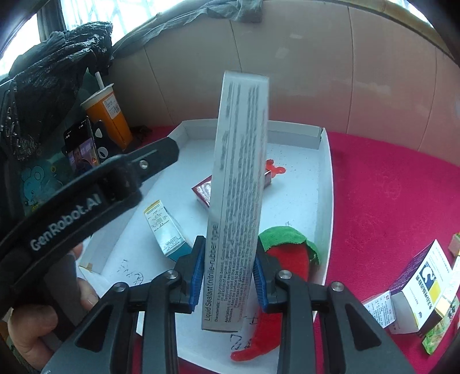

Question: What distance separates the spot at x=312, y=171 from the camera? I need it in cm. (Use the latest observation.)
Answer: 22.6 cm

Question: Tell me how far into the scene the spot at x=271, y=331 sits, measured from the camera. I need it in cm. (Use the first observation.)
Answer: 9.9 cm

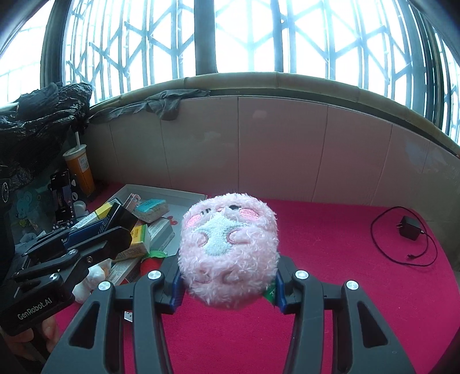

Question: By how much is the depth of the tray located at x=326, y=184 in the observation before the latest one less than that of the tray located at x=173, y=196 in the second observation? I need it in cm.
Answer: 25.3 cm

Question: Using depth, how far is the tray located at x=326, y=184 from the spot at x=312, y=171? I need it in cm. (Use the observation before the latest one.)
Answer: 5.8 cm

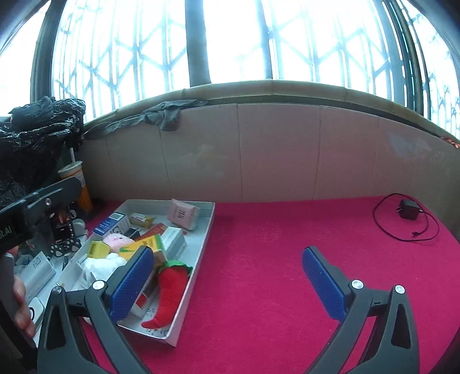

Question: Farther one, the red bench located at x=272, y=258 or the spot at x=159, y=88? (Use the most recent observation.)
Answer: the spot at x=159, y=88

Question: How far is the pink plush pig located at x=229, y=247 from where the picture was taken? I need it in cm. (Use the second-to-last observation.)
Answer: 8.2 cm

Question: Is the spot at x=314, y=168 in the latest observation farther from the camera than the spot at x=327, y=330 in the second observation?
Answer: yes

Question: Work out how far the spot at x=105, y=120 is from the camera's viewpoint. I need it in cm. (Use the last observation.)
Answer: 40.7 cm

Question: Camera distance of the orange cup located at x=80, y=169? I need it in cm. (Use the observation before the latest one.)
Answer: 39.7 cm

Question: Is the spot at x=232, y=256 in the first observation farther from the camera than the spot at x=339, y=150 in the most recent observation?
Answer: no

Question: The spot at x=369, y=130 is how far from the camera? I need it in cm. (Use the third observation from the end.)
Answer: 24.1 cm

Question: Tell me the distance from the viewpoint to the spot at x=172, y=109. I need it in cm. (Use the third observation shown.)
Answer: 37.6 cm

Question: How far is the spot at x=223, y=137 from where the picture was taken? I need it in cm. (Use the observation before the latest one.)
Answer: 39.6 cm

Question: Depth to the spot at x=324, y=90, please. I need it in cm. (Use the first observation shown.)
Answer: 23.2 cm

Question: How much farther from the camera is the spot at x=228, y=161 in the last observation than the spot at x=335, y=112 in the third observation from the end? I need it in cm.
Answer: 17.3 cm

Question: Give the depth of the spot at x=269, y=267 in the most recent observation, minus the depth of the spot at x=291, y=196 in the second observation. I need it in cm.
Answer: -16.1 cm

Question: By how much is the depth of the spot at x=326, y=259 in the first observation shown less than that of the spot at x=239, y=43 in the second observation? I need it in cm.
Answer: 30.7 cm

